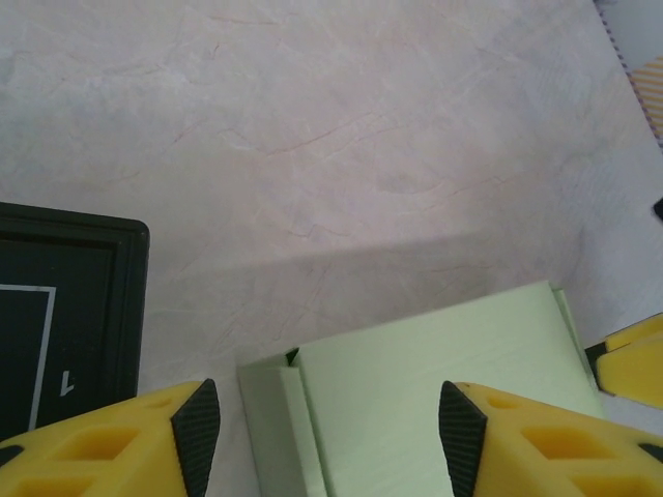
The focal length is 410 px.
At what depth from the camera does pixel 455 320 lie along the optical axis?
155 mm

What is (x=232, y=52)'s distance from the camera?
18.6cm

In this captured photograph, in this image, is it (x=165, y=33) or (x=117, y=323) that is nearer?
(x=117, y=323)

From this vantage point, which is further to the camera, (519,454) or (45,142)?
(45,142)

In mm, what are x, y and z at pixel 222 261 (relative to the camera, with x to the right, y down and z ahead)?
(-40, 4, 156)

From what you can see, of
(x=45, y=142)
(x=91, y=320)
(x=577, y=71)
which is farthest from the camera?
(x=577, y=71)

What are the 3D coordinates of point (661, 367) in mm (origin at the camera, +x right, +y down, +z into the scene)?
(134, 47, 160)

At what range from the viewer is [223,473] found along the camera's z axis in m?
0.136

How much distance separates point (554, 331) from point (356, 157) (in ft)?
0.410

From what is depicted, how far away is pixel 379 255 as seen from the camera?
0.197m

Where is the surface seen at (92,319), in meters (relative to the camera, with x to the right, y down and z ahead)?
(-0.054, 0.016, 0.093)

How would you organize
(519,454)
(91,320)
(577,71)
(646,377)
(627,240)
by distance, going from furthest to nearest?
1. (577,71)
2. (627,240)
3. (646,377)
4. (91,320)
5. (519,454)

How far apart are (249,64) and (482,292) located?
0.170 m

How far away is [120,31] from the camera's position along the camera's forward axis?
16.0 cm

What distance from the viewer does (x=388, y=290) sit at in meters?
0.194

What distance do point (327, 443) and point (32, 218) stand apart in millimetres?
94

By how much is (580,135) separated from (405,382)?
1.075 feet

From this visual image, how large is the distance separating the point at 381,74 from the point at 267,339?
167 mm

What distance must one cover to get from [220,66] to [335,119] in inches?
2.37

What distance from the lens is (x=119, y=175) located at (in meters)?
0.145

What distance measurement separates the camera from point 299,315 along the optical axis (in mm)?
166

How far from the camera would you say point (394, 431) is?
12.7 cm

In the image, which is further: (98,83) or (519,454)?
(98,83)
